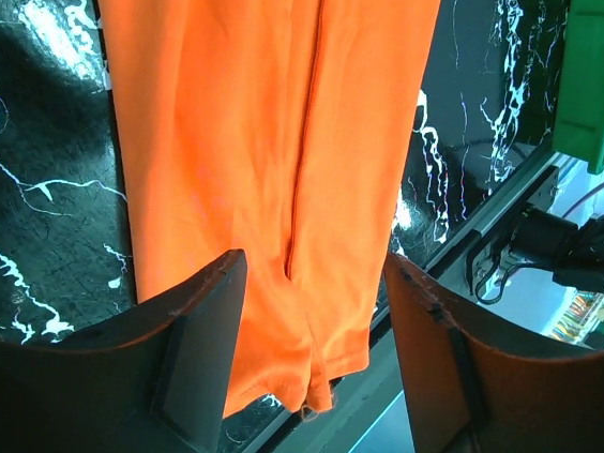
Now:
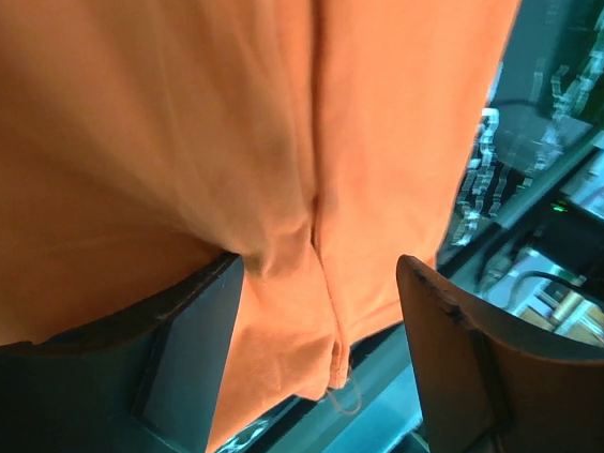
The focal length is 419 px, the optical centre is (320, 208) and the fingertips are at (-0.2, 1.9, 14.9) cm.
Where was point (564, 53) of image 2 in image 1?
[482, 89]
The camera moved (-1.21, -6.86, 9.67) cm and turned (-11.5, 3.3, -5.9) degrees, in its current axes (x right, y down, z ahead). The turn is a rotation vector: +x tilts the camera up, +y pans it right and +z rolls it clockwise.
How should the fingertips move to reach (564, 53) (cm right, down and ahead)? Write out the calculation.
In image 1: (482, 89)
Lens distortion: small
Corrected for the turn = (482, 89) rotated by (11.5, -3.3, 5.9) degrees = (482, 13)
Shift in x = 482 - 564 = -82 px
Pixels from centre = 482 - 320 = 162 px
Depth = (focal length * move right - pixels from centre * move ahead) / shift = (419 * (-1.21) - 162 * 9.67) / (-82) = (-506.99 - 1566.54) / (-82) = -2073.53 / (-82) = 25.3 cm
Right of the camera ≈ 14.9 cm
Down from the camera ≈ -9.6 cm
Offset = (right, down, depth) - fingertips = (14.9, -9.6, 25.3) - (-0.2, 1.9, 14.9) = (15.1, -11.5, 10.4) cm
Is that point where the fingertips would close? no
